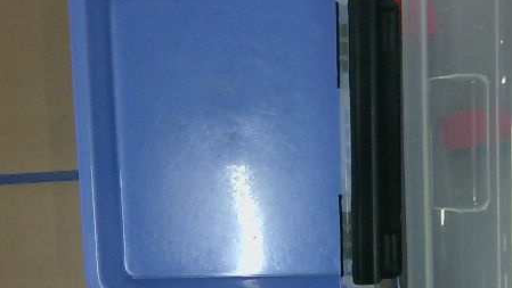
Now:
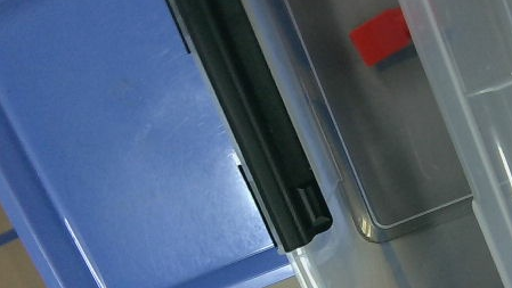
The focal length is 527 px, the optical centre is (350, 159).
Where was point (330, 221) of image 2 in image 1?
[398, 272]
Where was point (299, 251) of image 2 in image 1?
[365, 287]
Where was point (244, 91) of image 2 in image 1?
[375, 136]
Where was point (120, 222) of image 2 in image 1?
[170, 201]
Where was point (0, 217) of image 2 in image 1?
[63, 157]
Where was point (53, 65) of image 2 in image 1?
[174, 44]
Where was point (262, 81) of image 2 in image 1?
[391, 133]
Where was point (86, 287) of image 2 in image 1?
[113, 249]
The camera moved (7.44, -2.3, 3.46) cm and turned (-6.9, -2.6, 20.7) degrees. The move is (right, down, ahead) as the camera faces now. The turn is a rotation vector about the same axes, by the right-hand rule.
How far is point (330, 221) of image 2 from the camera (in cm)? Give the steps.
Match in image 1: (398, 272)
Lens distortion: small
Corrected for the turn = (398, 272) rotated by (6.9, 2.6, -20.7) degrees = (446, 181)
Shift in x = 446 - 330 = 116 px
Pixels from centre = 446 - 350 = 96 px
Depth = (focal length * move right - pixels from centre * move ahead) / shift = (527 * 7.44 - 96 * 3.46) / 116 = (3920.88 - 332.16) / 116 = 3588.72 / 116 = 30.9 cm
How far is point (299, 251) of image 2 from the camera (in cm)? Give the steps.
Match in image 1: (365, 287)
Lens distortion: small
Corrected for the turn = (365, 287) rotated by (6.9, 2.6, -20.7) degrees = (420, 206)
Shift in x = 420 - 299 = 121 px
Pixels from centre = 420 - 350 = 70 px
Depth = (focal length * move right - pixels from centre * move ahead) / shift = (527 * 7.44 - 70 * 3.46) / 121 = (3920.88 - 242.2) / 121 = 3678.68 / 121 = 30.4 cm
